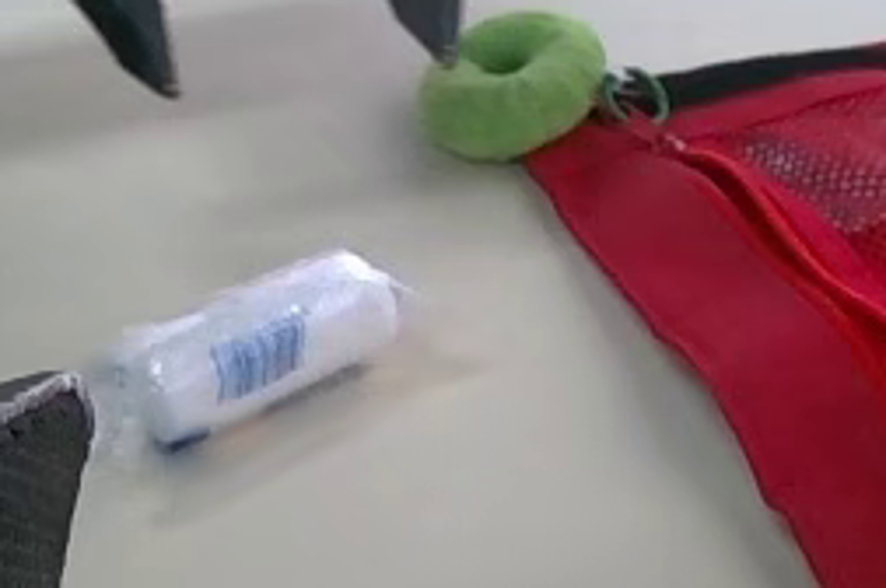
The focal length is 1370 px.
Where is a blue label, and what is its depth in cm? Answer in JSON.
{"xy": [257, 358], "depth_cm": 31.8}
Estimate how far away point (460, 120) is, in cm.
41.0
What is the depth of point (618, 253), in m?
0.371
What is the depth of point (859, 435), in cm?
30.4
